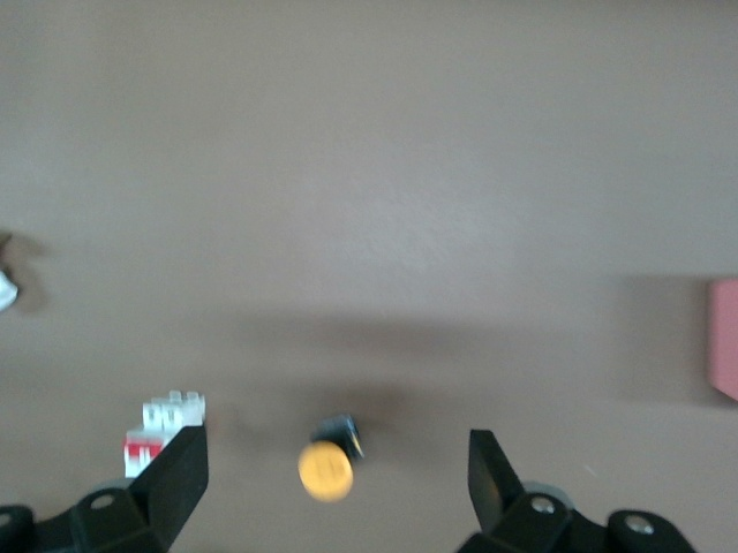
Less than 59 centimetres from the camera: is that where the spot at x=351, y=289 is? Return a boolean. true
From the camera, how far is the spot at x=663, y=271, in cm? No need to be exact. ~38 centimetres
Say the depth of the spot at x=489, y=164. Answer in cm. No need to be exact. ~39 centimetres
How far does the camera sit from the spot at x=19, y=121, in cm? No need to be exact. ~42 centimetres
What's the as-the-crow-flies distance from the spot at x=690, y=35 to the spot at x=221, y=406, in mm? ~528 millimetres
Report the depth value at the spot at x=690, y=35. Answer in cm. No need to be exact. ~38 centimetres
